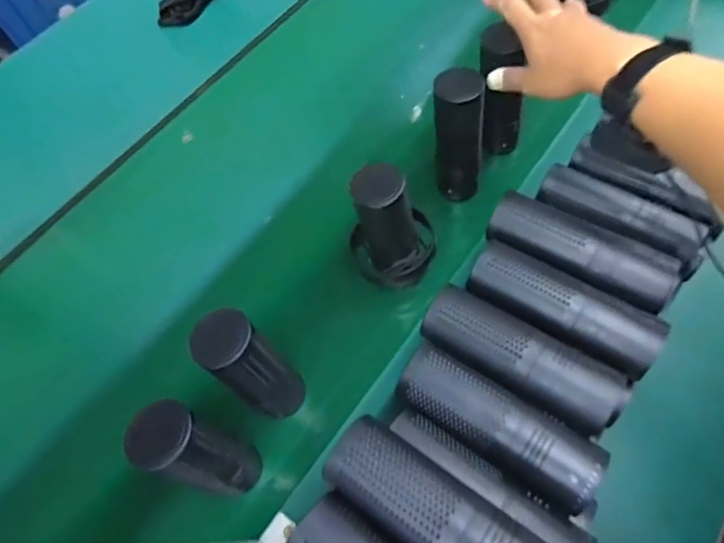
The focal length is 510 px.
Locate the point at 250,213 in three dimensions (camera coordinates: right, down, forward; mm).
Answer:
(-194, -102, 900)

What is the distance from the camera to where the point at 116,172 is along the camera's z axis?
747mm

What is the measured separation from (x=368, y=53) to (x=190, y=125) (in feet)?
1.267

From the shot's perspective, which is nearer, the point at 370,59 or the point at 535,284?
the point at 535,284

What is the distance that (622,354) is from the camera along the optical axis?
0.398 meters

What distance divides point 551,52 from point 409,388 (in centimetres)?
33.1

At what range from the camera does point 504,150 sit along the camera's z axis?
27.46 inches

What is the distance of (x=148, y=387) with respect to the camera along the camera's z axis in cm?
70.1

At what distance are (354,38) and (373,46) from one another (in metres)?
0.040

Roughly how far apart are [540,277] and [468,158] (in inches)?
8.95

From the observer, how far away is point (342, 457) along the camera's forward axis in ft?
1.117

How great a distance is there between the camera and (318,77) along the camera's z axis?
0.974 meters

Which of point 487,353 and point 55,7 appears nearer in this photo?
point 487,353

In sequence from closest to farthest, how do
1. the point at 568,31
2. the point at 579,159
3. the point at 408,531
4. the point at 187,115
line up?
the point at 408,531
the point at 568,31
the point at 579,159
the point at 187,115

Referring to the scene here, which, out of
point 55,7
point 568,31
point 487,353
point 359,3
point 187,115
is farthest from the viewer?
point 55,7

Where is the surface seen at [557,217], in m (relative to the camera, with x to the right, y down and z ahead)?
(0.184, -0.051, 0.463)

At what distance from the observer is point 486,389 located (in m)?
0.390

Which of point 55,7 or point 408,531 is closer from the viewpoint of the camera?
point 408,531

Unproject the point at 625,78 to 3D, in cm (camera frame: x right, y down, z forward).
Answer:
(20.8, -15.2, 38.7)

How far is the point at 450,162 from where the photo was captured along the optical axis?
605 millimetres

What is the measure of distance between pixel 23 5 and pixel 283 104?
1762 millimetres

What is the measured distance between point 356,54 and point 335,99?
9.6cm

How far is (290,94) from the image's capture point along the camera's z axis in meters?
0.952
